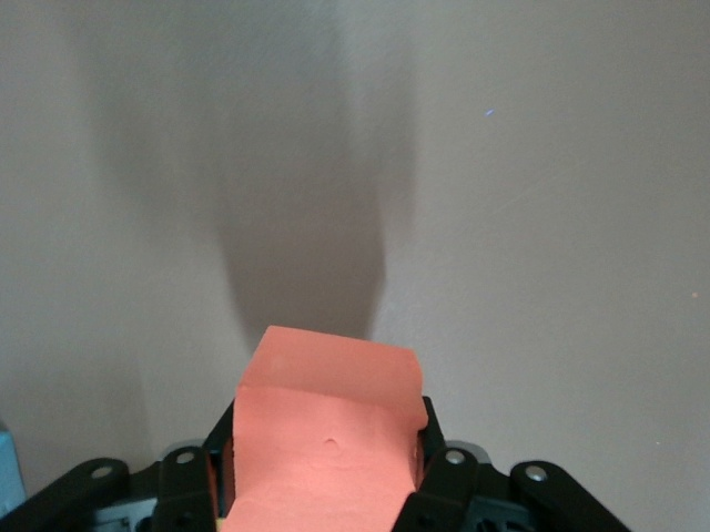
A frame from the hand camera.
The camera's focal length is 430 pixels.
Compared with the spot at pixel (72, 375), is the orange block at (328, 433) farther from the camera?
Nope

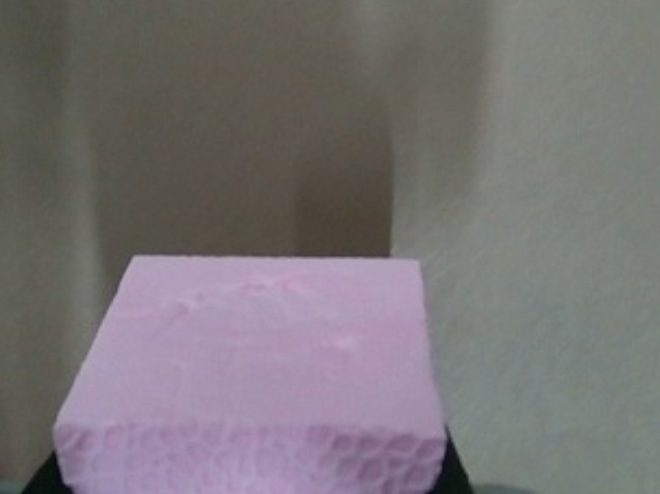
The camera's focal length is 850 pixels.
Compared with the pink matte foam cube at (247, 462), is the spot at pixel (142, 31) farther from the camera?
Yep

